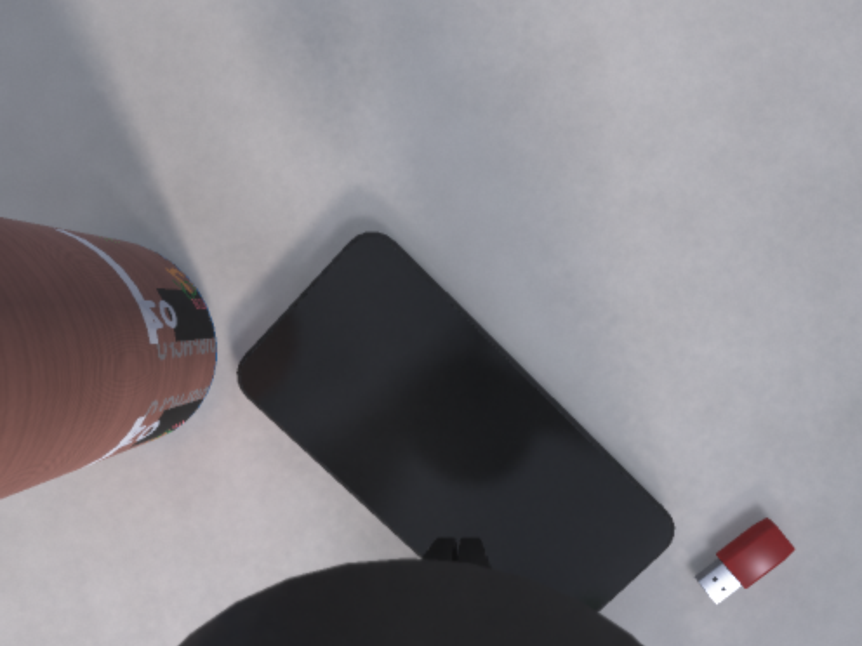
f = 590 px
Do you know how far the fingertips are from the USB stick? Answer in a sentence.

The distance separating the USB stick from the fingertips is 12.2 cm.

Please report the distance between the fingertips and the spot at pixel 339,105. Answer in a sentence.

The distance from the fingertips to the spot at pixel 339,105 is 15.9 cm.

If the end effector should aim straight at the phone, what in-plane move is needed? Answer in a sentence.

Centering the claw on the phone means moving it 0.7 cm to the left and 2.4 cm up.

